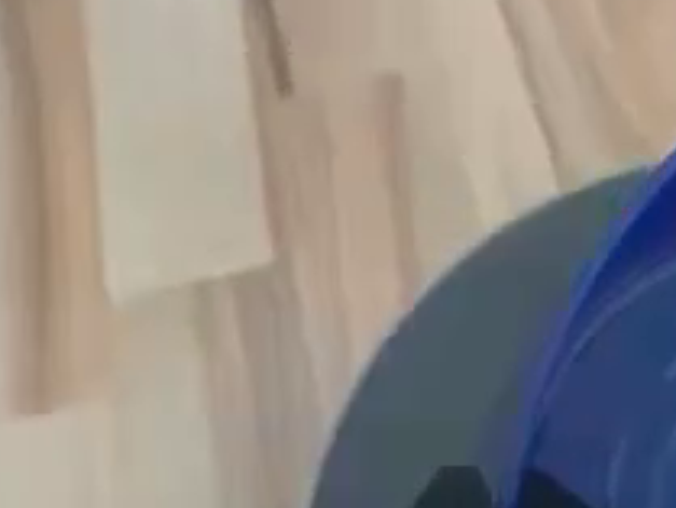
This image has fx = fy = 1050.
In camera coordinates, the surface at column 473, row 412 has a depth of 0.198 m.
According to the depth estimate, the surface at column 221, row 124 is 0.278 m from the camera.
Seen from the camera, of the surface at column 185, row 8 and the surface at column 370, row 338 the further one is the surface at column 185, row 8.
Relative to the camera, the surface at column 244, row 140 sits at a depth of 0.275 m.
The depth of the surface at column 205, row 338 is 0.247 m.
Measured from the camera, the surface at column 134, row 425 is 0.238 m away.
